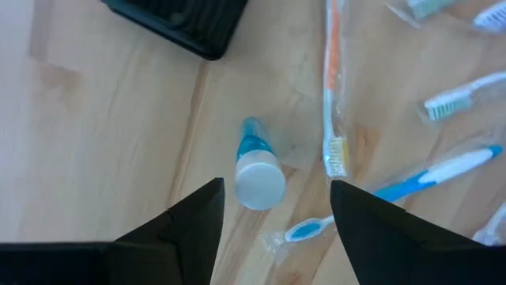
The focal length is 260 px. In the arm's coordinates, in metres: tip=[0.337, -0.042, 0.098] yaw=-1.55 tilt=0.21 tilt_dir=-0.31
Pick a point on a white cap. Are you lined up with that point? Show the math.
White cap: at (254, 165)
Spot straight below the gripper: (278, 190)
Error right in the picture ~ -0.011 m
Error up in the picture ~ 0.013 m
Picture right, in the arm's axes = (cos(yaw), sin(yaw)) = (cos(-1.55), sin(-1.55)) = (0.021, -1.000)
Picture up, in the arm's axes = (-sin(yaw), cos(yaw)) = (1.000, 0.021)
Move = error right * picture right + error up * picture up = -0.011 * (0.021, -1.000) + 0.013 * (1.000, 0.021) = (0.013, 0.011) m
Goal = tip + move = (0.337, -0.042) + (0.013, 0.011) = (0.350, -0.031) m
Distance to move = sqrt(0.013**2 + 0.011**2) = 0.017 m
Lined up (within 0.02 m)? 0.017 < 0.02, so yes
